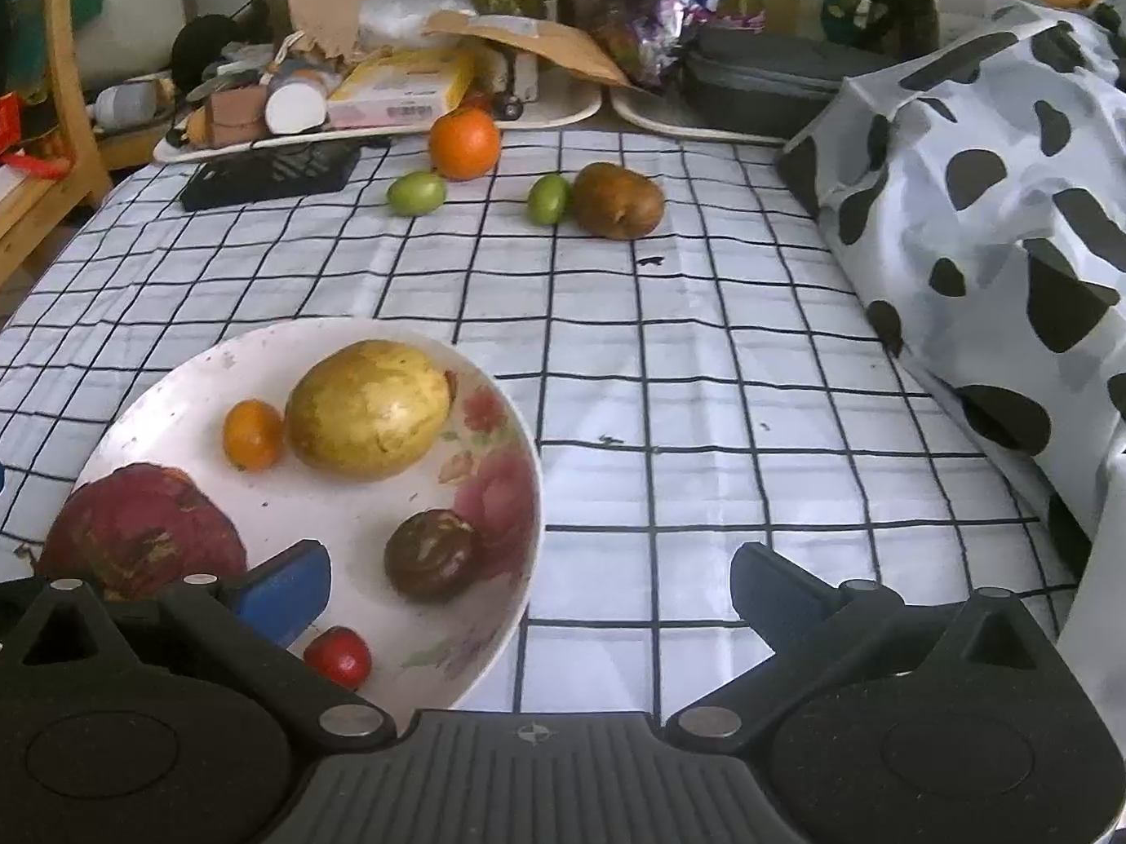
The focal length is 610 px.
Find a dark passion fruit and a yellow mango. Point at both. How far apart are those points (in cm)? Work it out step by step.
Dark passion fruit: pixel (431, 554), depth ≈ 20.0 cm
Yellow mango: pixel (370, 407), depth ≈ 21.1 cm
Difference across the image ≈ 5.5 cm
Depth difference = 21.1 − 20.0 = 1.1 cm
Distance = √(difference across the image² + depth difference²) = √(5.5² + 1.1²) = 5.6 cm
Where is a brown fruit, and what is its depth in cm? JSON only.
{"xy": [616, 201], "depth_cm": 33.5}
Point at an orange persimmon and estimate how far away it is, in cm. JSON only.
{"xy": [465, 143], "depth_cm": 38.9}
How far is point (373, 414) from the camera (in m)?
0.211
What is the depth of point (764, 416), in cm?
26.7
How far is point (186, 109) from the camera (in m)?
0.778
